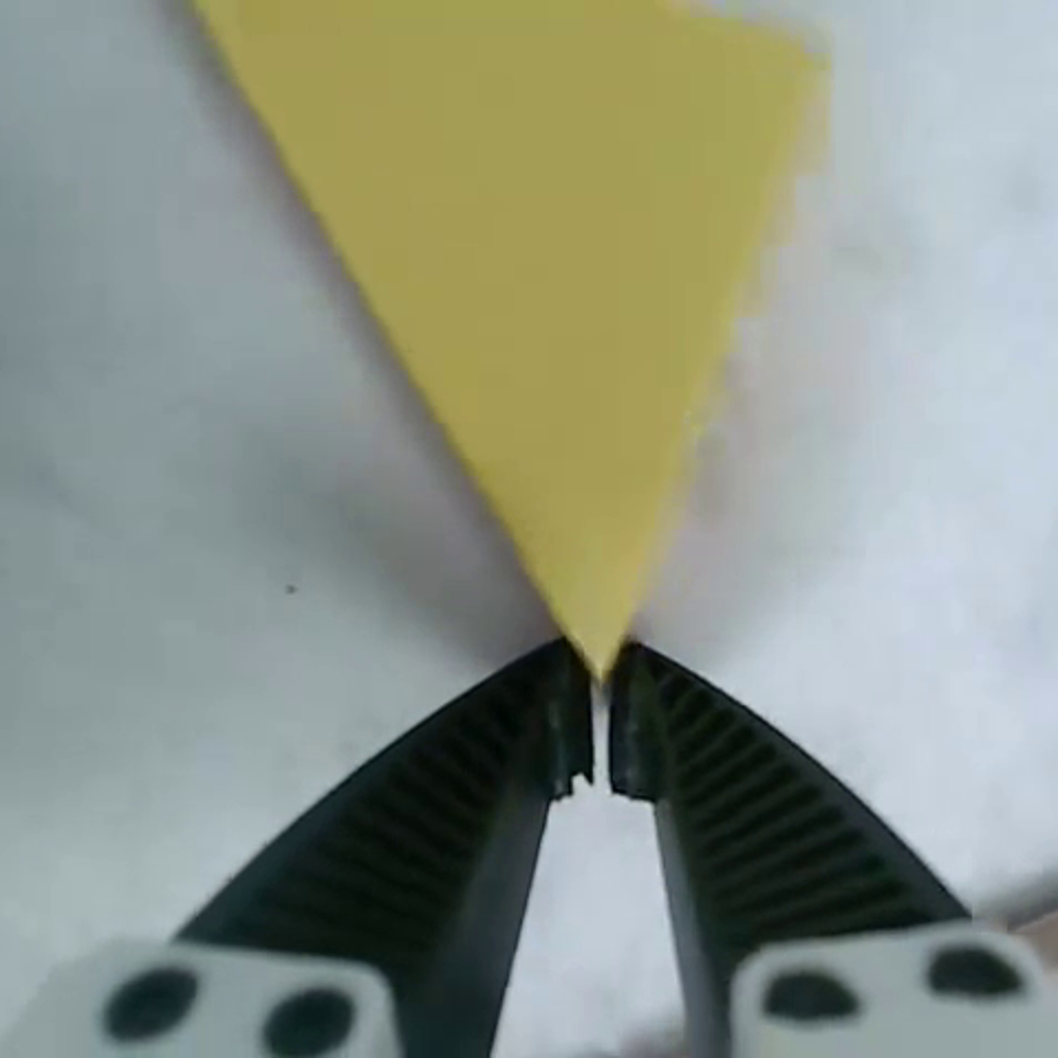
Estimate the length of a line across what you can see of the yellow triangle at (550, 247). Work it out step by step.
Physical size ≈ 5.1 cm
Edge pixels: (391, 342), (812, 94)
Size in pixels = sqrt((812 - 391)^2 + (342 - 94)^2) = 489 px
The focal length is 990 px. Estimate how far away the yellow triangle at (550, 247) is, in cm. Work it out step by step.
Distance from the camera = focal length * physical size / size in pixels = 990 * 5.1 / 489 = 10.3 cm
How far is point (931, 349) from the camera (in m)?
0.112
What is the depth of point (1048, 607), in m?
0.124
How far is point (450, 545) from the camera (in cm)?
11.8
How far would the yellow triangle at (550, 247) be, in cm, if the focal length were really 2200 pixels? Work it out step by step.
Distance from the camera = focal length * physical size / size in pixels = 2200 * 5.1 / 489 = 22.9 cm
